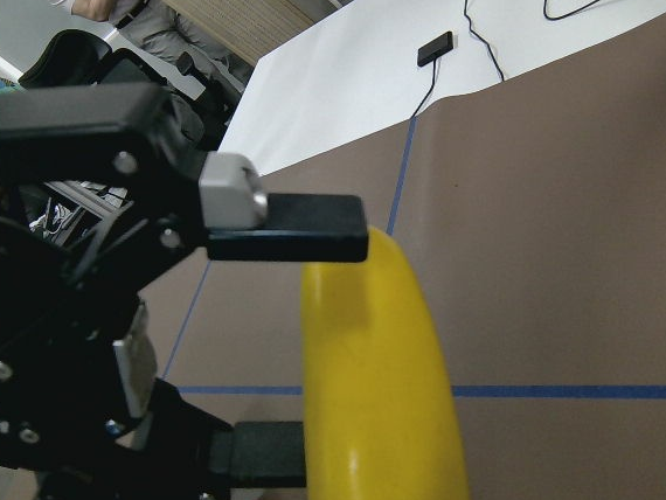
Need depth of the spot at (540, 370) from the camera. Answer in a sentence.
It's roughly 17.8 in from the lens.
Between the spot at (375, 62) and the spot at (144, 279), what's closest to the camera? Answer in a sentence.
Pretty sure it's the spot at (144, 279).
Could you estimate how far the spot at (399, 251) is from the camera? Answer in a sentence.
Its depth is about 7.6 in.
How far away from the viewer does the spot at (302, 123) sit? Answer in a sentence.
I'd estimate 48.8 in.
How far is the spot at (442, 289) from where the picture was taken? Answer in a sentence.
The spot at (442, 289) sits about 22.4 in away.
